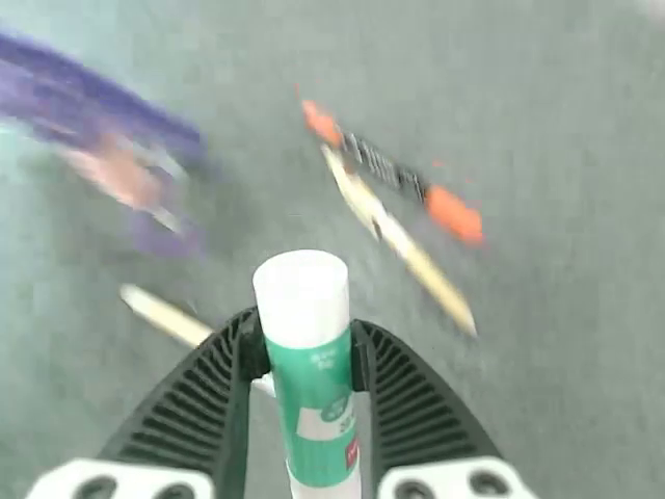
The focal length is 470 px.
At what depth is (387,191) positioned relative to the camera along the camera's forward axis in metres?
0.324

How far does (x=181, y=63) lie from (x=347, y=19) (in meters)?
0.124

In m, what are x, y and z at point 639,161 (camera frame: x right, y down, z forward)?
(0.223, -0.067, 0.355)

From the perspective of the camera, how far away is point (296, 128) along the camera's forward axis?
1.065 feet

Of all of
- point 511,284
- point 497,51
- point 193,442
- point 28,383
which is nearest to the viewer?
point 193,442

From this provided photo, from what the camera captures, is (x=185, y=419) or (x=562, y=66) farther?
(x=562, y=66)

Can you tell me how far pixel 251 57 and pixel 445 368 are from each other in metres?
0.250

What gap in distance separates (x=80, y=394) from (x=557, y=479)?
29.3cm

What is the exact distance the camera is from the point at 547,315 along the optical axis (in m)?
0.319

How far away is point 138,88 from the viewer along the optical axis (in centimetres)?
31.5

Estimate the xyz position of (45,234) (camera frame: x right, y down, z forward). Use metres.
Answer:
(-0.183, -0.010, 0.289)

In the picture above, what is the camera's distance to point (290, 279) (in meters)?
0.110

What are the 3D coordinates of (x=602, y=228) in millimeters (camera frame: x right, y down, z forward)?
(186, -16, 339)

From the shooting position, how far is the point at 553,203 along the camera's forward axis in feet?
1.111

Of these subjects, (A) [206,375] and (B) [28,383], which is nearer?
(A) [206,375]

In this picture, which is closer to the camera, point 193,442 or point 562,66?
point 193,442

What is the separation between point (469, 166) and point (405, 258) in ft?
0.277

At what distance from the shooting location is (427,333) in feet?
1.004

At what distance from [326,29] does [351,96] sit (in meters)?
0.054

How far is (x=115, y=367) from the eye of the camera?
278mm

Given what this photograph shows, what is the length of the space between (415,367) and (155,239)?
0.235m

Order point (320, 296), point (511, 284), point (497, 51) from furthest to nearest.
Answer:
point (497, 51), point (511, 284), point (320, 296)

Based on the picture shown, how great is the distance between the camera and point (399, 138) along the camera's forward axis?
13.13 inches
